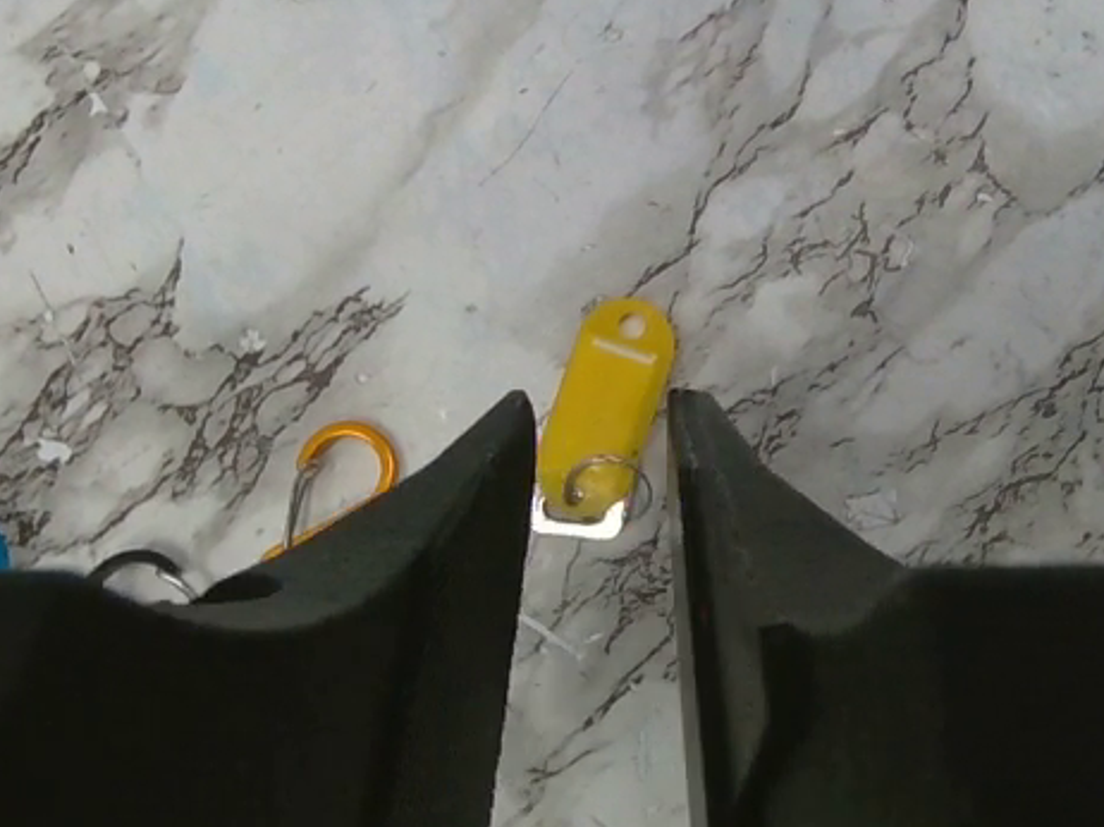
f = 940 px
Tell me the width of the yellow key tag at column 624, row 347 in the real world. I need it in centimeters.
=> approx. 2.1cm
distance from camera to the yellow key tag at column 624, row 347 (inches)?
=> approx. 8.1in
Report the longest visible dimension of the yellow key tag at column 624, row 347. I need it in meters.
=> approx. 0.053m
